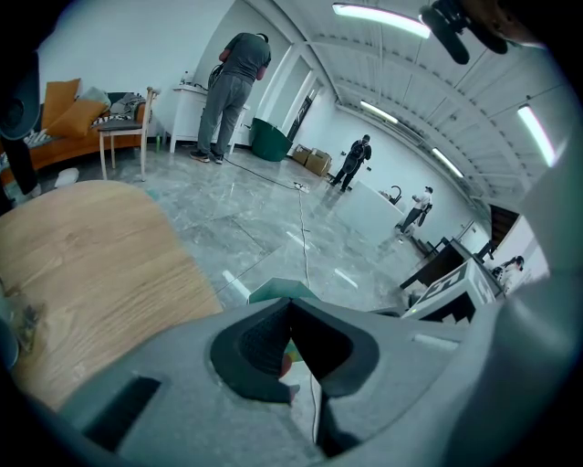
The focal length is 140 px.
### which one closer to camera, the spot at pixel 409,272 or the spot at pixel 356,133?
The spot at pixel 409,272.

### How far away from the viewer does the spot at pixel 408,156 sit? A rough figure will do.
Approximately 11 ft.

### How far does the spot at pixel 244,227 lie from the point of view of this shot? A rough figure will do.
Approximately 3 ft.

